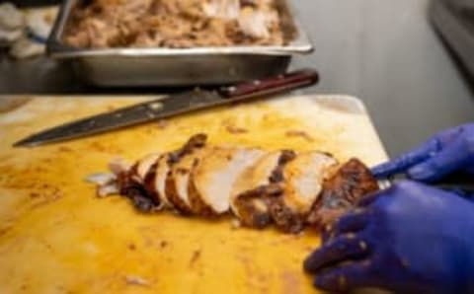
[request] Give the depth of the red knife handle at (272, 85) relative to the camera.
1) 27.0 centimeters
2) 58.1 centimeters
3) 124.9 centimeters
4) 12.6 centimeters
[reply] 3) 124.9 centimeters
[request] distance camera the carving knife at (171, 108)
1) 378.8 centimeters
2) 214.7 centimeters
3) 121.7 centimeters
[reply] 3) 121.7 centimeters
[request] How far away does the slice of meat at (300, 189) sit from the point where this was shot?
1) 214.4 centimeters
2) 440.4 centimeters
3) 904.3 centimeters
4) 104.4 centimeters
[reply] 4) 104.4 centimeters
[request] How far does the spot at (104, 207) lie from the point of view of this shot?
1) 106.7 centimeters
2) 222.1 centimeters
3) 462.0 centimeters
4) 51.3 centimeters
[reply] 1) 106.7 centimeters
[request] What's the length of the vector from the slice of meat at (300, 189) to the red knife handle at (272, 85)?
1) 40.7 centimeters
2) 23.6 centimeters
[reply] 2) 23.6 centimeters
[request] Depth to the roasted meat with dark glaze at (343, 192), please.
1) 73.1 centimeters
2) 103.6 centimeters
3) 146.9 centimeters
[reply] 2) 103.6 centimeters
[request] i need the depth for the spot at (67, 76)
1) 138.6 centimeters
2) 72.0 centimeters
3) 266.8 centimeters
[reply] 1) 138.6 centimeters
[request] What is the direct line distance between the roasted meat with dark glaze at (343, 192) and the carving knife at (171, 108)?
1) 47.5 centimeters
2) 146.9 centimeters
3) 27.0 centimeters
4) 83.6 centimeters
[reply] 3) 27.0 centimeters
